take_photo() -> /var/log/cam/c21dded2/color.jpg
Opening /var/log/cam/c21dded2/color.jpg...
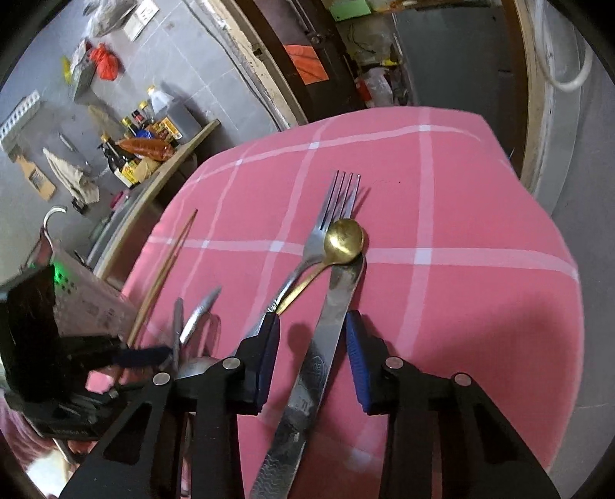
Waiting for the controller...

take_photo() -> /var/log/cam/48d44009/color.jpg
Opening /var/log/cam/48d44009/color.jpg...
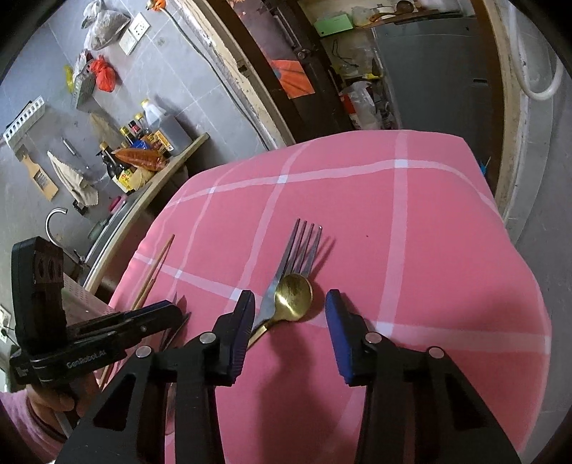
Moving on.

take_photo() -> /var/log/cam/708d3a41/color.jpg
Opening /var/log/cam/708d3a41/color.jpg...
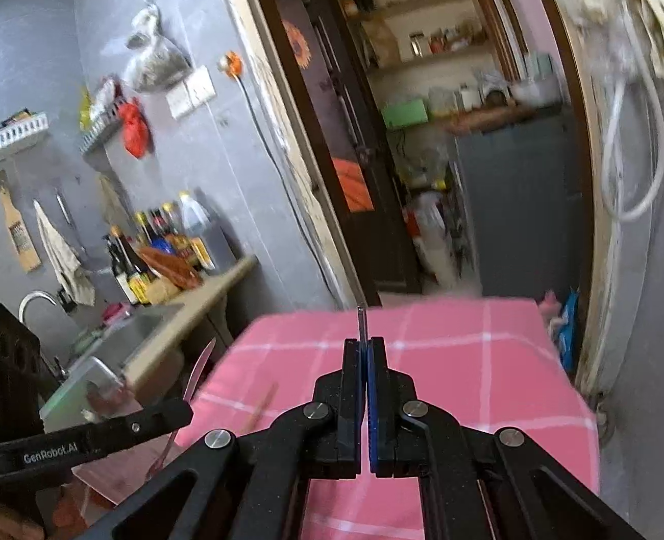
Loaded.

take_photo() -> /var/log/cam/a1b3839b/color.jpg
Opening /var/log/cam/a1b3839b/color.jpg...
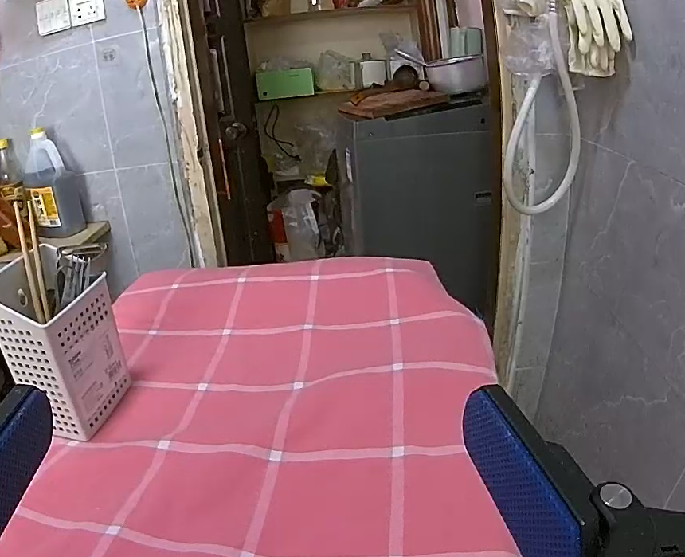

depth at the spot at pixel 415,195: 141.1 cm
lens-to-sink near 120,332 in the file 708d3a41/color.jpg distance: 84.3 cm
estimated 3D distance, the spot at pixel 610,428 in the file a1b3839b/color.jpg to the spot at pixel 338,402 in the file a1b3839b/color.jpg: 70.7 cm
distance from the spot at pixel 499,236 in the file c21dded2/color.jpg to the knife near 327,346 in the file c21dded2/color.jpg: 10.7 cm
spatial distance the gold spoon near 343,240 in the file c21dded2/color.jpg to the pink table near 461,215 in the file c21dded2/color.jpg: 7.2 cm
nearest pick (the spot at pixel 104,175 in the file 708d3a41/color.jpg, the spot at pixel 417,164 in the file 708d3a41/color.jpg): the spot at pixel 104,175 in the file 708d3a41/color.jpg
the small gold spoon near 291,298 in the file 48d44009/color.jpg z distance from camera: 11.8 cm
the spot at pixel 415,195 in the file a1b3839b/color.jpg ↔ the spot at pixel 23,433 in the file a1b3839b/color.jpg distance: 138.2 cm
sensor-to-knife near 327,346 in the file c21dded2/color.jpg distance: 10.8 cm
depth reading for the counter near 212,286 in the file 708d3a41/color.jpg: 79.9 cm
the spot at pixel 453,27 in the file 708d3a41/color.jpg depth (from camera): 135.3 cm
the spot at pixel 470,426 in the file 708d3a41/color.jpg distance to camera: 23.8 cm
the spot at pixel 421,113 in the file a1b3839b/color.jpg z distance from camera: 132.9 cm
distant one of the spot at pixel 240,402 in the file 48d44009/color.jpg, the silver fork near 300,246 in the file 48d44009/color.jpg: the silver fork near 300,246 in the file 48d44009/color.jpg
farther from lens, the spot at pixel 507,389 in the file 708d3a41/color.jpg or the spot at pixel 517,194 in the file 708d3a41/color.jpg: the spot at pixel 517,194 in the file 708d3a41/color.jpg
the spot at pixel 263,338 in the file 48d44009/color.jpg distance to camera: 12.1 cm
